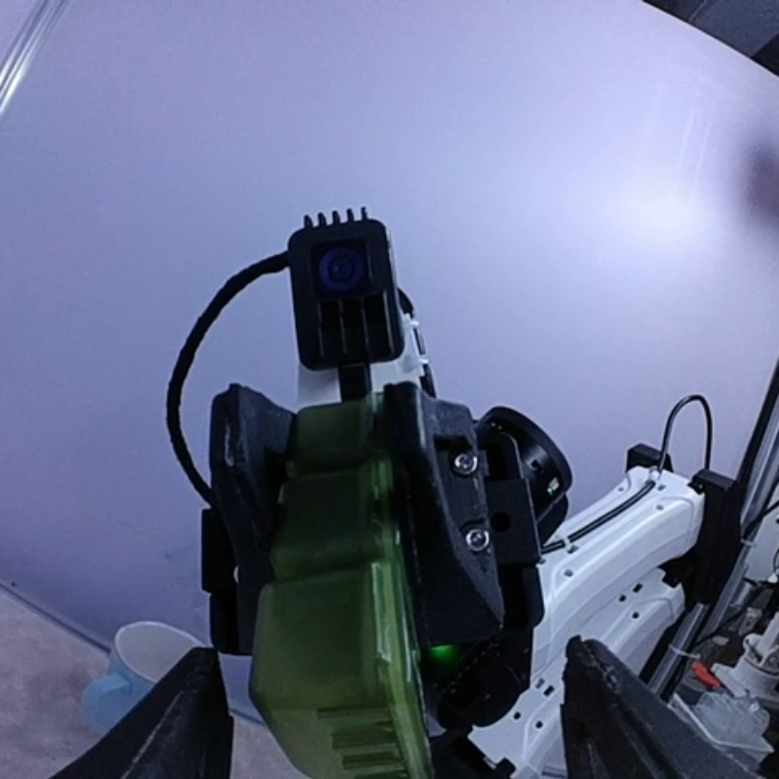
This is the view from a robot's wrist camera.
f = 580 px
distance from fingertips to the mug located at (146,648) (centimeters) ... 39.9
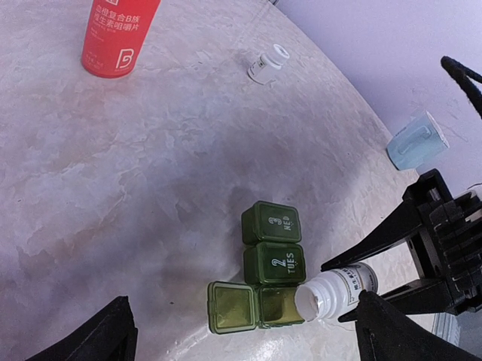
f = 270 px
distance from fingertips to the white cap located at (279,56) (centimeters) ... 28.0
